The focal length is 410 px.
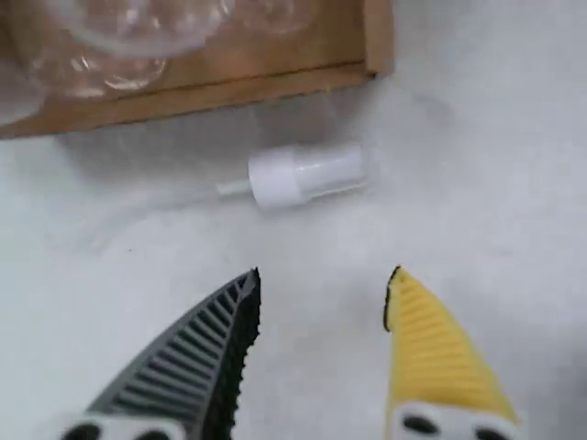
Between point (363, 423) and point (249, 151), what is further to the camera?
point (363, 423)

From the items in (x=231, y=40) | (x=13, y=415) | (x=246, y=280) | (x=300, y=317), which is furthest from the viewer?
(x=13, y=415)

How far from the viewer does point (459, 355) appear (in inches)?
3.61

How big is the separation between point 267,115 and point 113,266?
11.1 cm

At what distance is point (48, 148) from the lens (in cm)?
19.1

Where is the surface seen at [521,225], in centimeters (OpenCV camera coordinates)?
(8.4, 0.1, 15.4)

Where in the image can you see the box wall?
(202, 92)

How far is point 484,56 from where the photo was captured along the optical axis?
13.9cm

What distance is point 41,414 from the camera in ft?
0.86

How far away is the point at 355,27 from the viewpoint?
14.4 centimetres

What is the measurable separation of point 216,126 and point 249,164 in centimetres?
2.5

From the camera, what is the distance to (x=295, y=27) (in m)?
0.15

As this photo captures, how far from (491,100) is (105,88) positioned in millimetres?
149

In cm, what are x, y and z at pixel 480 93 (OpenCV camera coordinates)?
(6.4, -4.4, 14.3)

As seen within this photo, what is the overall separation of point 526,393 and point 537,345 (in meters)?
0.03

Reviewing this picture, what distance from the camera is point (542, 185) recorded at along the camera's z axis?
14.8 cm

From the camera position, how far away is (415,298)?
0.370 feet

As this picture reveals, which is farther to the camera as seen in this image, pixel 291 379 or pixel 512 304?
pixel 291 379
